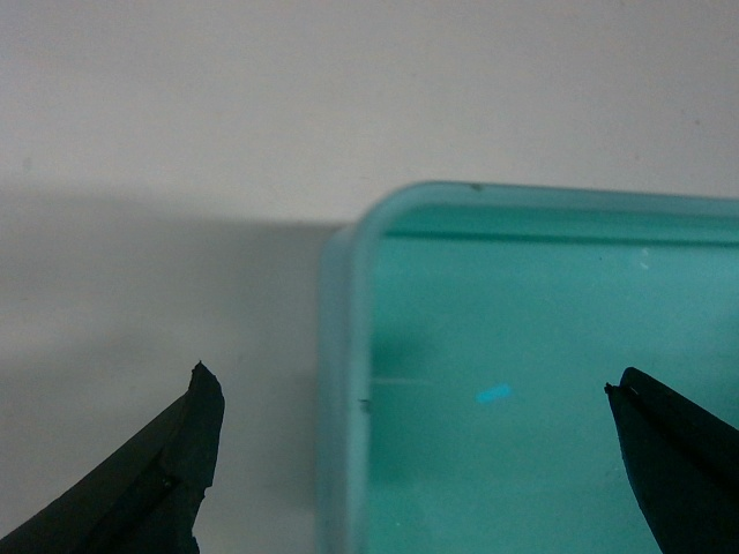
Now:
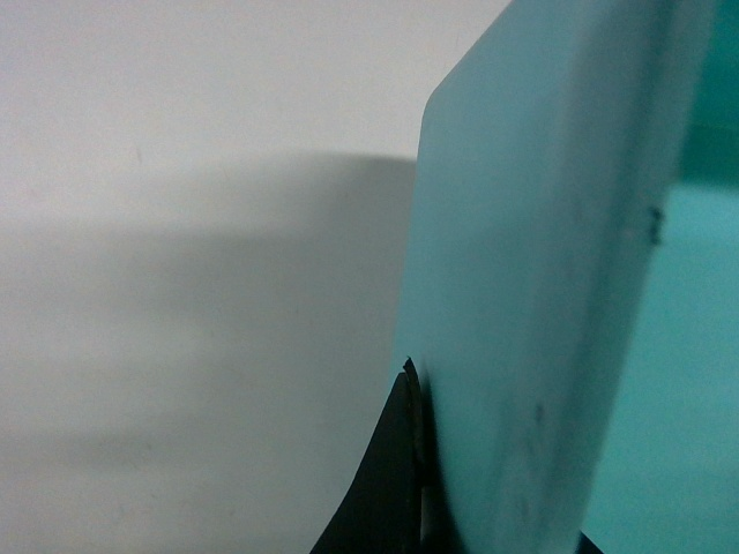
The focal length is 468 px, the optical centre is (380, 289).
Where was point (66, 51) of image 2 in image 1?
out of view
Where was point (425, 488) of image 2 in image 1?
on the gripper
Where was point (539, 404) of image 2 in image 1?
on the gripper
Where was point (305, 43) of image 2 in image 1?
[293, 37]
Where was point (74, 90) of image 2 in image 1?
out of view
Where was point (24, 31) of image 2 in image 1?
out of view
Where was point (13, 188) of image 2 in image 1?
out of view
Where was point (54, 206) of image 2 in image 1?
out of view
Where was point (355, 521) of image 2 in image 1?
on the gripper
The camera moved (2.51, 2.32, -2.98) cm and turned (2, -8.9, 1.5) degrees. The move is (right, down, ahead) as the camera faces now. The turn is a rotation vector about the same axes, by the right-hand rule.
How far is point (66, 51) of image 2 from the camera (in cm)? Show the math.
Same point in image 1: out of view, so can't triangulate
Depth ≈ 18.3 cm
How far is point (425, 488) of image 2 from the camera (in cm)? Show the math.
Same point in image 1: it moves with the camera, so can't triangulate
Depth ≈ 8.3 cm
